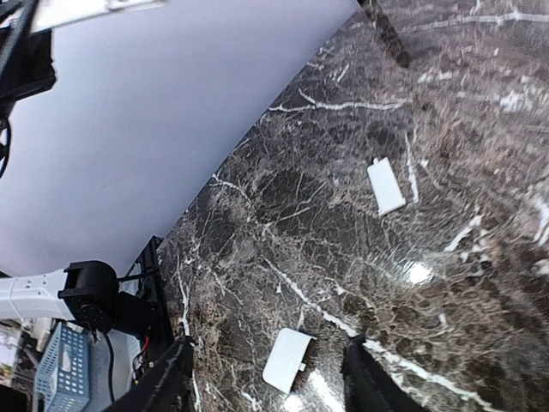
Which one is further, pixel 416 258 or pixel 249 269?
pixel 249 269

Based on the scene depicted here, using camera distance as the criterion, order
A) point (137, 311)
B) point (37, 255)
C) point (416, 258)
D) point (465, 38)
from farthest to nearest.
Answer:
point (37, 255)
point (137, 311)
point (465, 38)
point (416, 258)

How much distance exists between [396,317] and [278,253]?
0.503 feet

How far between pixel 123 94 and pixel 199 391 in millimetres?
473

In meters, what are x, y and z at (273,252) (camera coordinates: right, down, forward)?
(0.008, 0.051, 0.325)

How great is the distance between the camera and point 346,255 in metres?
0.257

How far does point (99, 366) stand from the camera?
1.613 feet

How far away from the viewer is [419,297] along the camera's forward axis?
0.190m

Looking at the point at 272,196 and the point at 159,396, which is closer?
the point at 159,396

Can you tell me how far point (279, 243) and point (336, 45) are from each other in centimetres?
38.7

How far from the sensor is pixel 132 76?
44.3 cm

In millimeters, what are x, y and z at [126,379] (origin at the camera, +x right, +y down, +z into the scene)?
(-234, 289, 395)

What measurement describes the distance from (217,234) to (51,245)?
39.0 centimetres

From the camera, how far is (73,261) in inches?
21.16

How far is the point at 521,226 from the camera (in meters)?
0.156

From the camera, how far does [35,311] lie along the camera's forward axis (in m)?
0.314

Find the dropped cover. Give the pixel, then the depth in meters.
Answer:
[287, 361], 0.227 meters

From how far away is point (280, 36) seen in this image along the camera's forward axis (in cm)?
50.6
